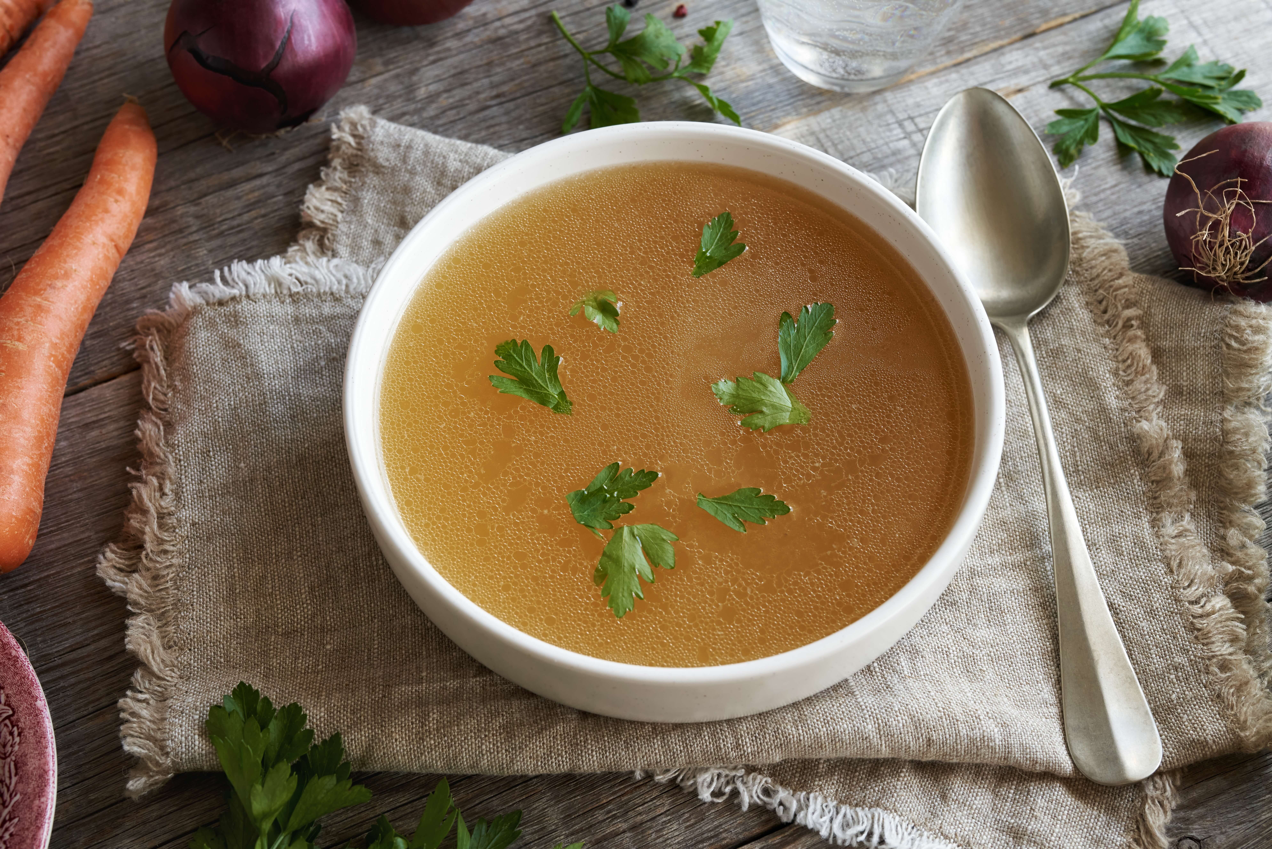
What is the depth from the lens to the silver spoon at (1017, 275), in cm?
48.4
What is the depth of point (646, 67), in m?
0.546
